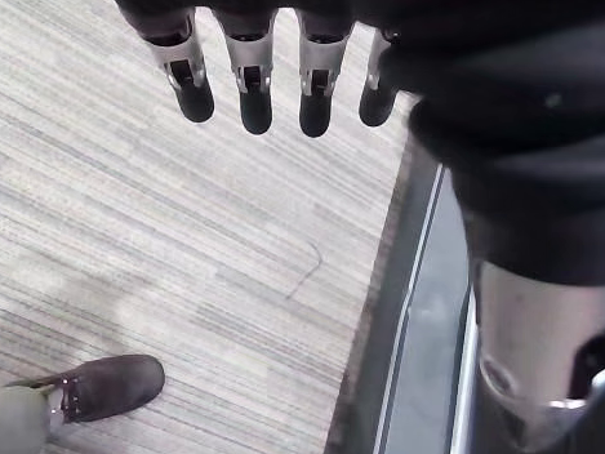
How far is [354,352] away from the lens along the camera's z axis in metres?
0.641

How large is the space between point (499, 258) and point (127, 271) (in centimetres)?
55.0

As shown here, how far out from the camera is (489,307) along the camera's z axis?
8.7 cm

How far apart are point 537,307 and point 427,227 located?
0.571 meters

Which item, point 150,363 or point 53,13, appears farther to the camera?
point 53,13

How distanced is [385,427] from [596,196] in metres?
0.504

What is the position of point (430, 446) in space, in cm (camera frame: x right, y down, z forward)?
(16.3, 28.0, 50.7)

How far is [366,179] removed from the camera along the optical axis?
2.535 feet

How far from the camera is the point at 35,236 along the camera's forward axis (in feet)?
1.697

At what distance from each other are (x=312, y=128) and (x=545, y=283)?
0.131 meters

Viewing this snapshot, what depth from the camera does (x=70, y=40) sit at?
0.619m

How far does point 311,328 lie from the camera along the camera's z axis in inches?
24.64

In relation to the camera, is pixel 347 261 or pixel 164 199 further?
pixel 347 261

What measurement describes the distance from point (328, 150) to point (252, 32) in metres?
0.643

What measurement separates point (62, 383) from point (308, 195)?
1.481ft

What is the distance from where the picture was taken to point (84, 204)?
1.816 ft

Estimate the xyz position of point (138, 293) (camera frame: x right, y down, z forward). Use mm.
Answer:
(-226, 92, 544)

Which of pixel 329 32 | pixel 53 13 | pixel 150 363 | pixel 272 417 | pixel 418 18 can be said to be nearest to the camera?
pixel 418 18

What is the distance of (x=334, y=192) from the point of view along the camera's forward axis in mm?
732

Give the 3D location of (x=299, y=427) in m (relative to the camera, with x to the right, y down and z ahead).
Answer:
(-0.003, 0.288, 0.570)

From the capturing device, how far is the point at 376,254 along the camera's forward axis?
72.5 centimetres

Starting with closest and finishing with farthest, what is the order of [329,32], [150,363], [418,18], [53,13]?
1. [418,18]
2. [329,32]
3. [150,363]
4. [53,13]

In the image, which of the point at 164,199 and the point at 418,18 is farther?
the point at 164,199
